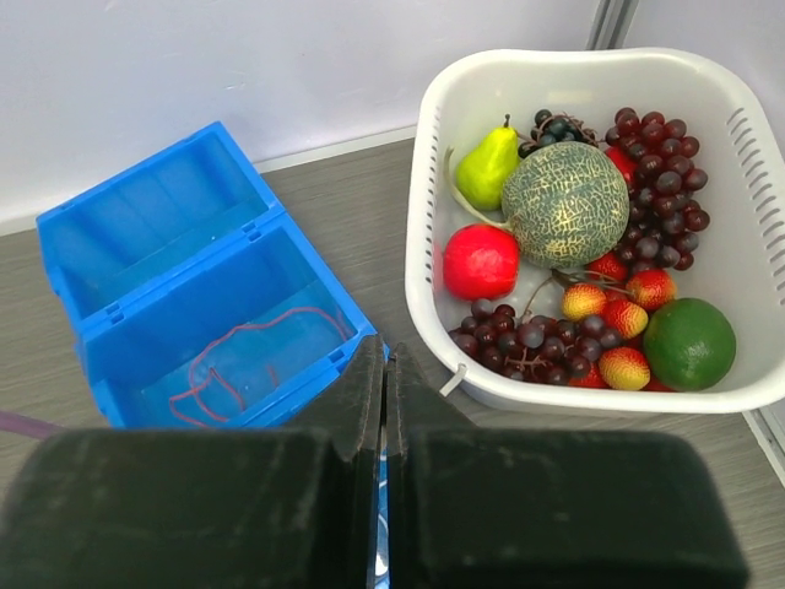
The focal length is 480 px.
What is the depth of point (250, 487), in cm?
3.2
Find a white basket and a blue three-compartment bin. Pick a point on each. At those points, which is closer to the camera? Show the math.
White basket: at (737, 273), depth ~ 39.3 cm
Blue three-compartment bin: at (211, 319), depth ~ 47.4 cm
Comparison: 39.3 < 47.4
Answer: white basket
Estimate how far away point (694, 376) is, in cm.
36.4
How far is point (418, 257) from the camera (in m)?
0.362
